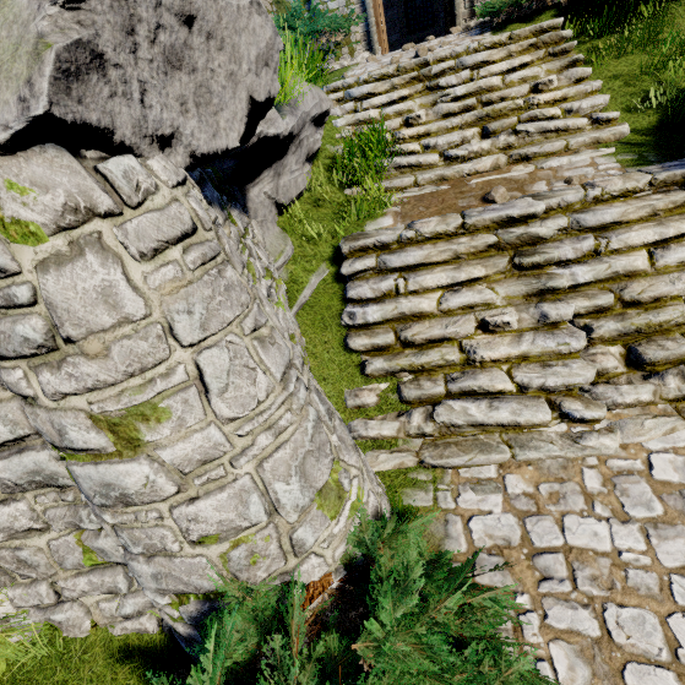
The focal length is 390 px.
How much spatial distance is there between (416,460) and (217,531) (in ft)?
7.31

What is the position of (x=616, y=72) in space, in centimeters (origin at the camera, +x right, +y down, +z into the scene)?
(462, -451, 677)

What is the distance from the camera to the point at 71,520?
108 inches

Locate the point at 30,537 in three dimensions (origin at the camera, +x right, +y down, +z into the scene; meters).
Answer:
(-2.32, 1.45, 2.87)

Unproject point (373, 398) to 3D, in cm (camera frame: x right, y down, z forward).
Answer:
(35, 65, 439)

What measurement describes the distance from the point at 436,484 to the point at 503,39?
8.11m

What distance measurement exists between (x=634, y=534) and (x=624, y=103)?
6682 mm

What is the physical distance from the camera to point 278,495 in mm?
2519

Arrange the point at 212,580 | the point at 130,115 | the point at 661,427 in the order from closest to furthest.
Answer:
the point at 130,115, the point at 212,580, the point at 661,427

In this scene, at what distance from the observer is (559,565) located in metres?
3.04

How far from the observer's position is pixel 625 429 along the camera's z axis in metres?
3.72

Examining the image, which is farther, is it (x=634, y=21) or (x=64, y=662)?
(x=634, y=21)

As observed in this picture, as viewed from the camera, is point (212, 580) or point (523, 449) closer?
point (212, 580)

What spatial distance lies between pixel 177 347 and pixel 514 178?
5633 millimetres

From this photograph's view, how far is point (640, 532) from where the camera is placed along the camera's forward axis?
10.2 feet

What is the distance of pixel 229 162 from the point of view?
4543 mm

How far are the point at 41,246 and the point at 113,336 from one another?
20.7 inches

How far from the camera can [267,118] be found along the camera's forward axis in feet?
16.4

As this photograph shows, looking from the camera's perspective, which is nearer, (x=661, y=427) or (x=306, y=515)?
(x=306, y=515)

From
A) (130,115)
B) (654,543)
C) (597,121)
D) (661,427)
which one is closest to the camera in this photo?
(130,115)

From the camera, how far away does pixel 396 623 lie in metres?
2.22

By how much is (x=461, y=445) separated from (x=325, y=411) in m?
1.71

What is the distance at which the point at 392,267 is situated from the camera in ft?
17.0
